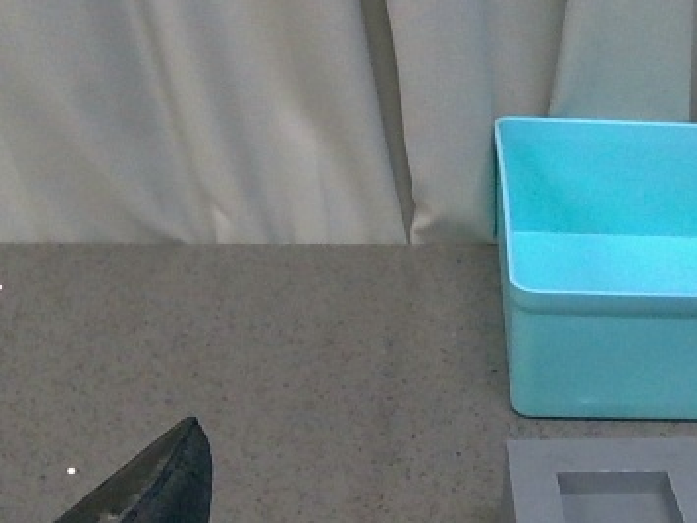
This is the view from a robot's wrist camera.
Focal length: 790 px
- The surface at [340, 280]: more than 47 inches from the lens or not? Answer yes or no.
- no
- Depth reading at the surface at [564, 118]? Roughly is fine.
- Estimated at 23 inches.
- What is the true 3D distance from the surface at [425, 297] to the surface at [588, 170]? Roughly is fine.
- Close to 7 inches.
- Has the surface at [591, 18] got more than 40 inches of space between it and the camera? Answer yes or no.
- no
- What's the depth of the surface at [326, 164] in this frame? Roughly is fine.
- 25 inches from the camera.
